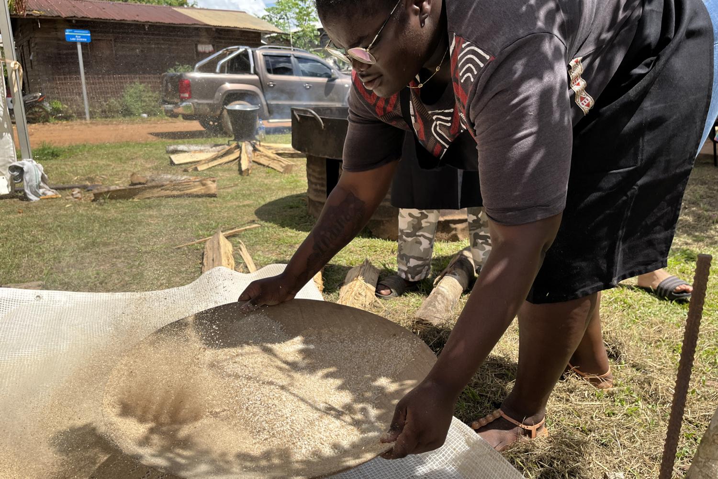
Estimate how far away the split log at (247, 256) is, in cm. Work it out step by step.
Endpoints: (238, 240), (254, 272)
Real span ~ 24.7 cm
Span in pixels = sqrt((254 - 238)**2 + (272 - 240)**2) = 36 px
Focal length ~ 560 px
Distance from the camera = focal length * real span / span in pixels = 560 * 24.7 / 36 = 384.2 cm
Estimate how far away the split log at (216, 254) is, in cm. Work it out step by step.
Endpoints: (220, 230), (203, 273)
Real span ~ 30.9 cm
Span in pixels = sqrt((220 - 203)**2 + (273 - 230)**2) = 46 px
Distance from the camera = focal length * real span / span in pixels = 560 * 30.9 / 46 = 376.2 cm
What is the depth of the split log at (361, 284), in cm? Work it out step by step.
Endpoints: (367, 259), (355, 307)
Real span ~ 29.4 cm
Span in pixels = sqrt((367 - 355)**2 + (307 - 259)**2) = 49 px
Distance from the camera = focal length * real span / span in pixels = 560 * 29.4 / 49 = 336.0 cm
